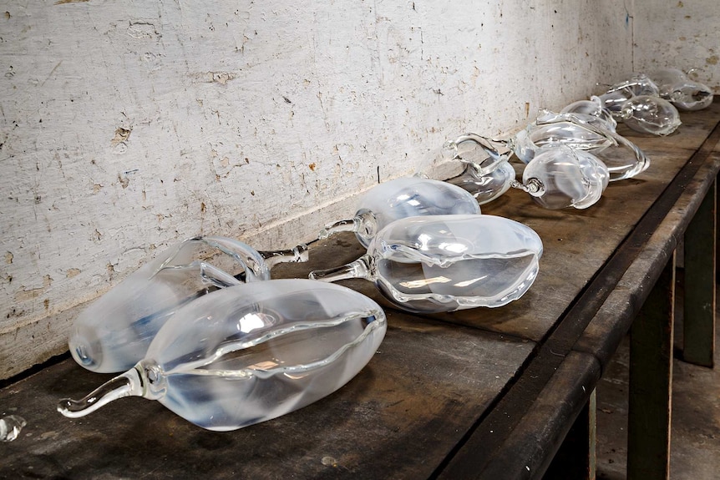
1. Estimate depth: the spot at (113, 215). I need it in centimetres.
Roughly 145.3 centimetres.
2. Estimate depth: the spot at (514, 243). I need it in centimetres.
Roughly 134.8 centimetres.
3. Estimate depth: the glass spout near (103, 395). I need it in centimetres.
Roughly 105.6 centimetres.
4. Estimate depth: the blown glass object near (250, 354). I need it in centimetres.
Roughly 108.1 centimetres.
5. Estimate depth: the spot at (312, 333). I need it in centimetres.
Roughly 111.6 centimetres.
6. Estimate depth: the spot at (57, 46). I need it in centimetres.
Roughly 133.9 centimetres.
